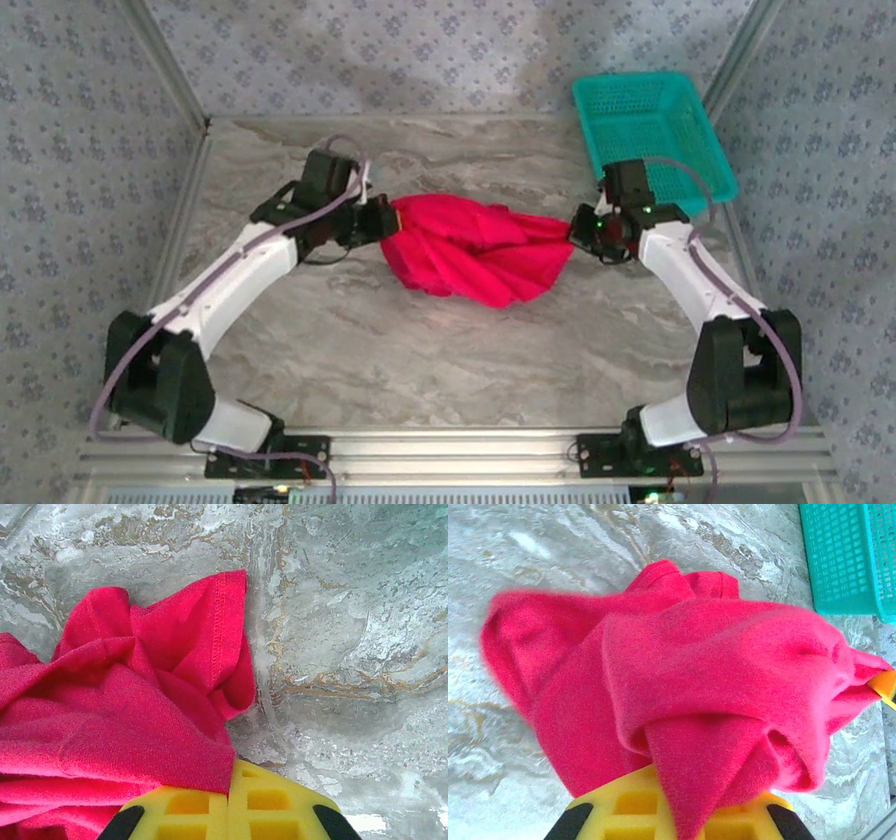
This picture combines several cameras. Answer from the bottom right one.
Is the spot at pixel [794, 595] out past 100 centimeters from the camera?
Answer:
Nope
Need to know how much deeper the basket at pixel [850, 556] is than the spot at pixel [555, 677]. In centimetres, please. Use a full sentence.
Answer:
Relative to the camera, the basket at pixel [850, 556] is deeper than the spot at pixel [555, 677] by 18.4 centimeters.
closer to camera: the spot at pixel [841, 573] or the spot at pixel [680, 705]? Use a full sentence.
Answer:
Weighing the spot at pixel [841, 573] against the spot at pixel [680, 705] for camera distance, the nearer is the spot at pixel [680, 705].
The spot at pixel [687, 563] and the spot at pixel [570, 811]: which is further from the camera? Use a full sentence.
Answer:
Checking the spot at pixel [687, 563] against the spot at pixel [570, 811], the farther from the camera turns out to be the spot at pixel [687, 563].
